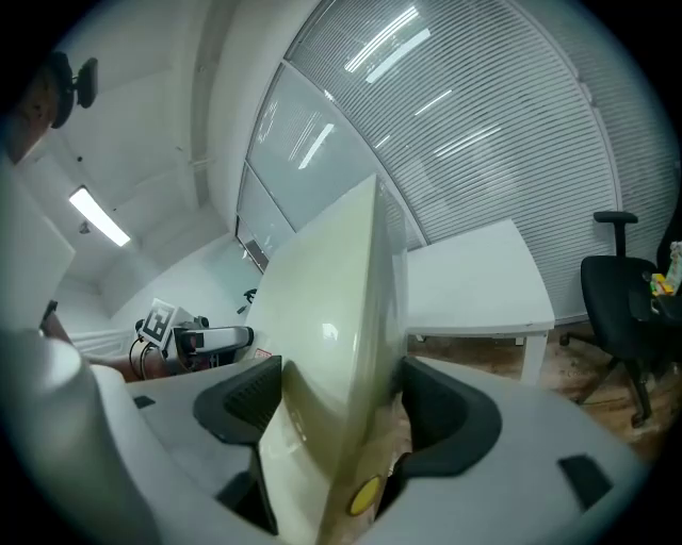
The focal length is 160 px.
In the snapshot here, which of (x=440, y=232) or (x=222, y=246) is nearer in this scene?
(x=440, y=232)

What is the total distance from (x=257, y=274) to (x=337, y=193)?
2543 millimetres

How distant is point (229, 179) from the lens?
5.699 feet

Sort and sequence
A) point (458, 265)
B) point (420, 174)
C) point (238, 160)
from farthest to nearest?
point (238, 160)
point (420, 174)
point (458, 265)

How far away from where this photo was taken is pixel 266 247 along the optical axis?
2.131 meters

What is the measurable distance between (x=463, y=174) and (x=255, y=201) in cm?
196.2

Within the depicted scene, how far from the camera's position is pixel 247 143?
1164 millimetres

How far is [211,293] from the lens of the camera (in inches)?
93.41

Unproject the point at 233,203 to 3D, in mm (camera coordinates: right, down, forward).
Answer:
(-1608, -1029, 2039)

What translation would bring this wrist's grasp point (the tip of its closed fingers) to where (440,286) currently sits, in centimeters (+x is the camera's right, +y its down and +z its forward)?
(35.2, -0.3, 40.3)

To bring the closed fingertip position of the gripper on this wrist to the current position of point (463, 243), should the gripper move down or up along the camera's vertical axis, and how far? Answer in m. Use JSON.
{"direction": "up", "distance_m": 0.182}

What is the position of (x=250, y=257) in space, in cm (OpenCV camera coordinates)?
(-177.7, -30.6, 291.0)

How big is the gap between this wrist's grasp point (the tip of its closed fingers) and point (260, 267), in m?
3.282

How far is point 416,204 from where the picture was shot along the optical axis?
79.0cm

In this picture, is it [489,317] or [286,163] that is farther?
[286,163]

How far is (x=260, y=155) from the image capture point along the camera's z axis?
120.8 cm

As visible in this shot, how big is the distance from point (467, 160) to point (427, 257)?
1.597 ft

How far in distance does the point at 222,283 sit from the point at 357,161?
9.623ft

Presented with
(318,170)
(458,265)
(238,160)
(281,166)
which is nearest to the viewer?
(458,265)

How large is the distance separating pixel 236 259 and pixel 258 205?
156.7cm

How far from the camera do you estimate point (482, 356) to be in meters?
0.711

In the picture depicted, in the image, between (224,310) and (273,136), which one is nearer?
(273,136)

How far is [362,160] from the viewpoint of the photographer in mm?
802

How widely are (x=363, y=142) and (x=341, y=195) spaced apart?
370mm

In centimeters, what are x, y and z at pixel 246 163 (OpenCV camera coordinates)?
(-99.7, -115.1, 135.9)

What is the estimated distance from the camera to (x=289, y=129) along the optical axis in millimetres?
906

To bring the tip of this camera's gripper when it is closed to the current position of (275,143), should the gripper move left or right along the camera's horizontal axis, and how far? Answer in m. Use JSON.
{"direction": "left", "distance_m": 0.527}
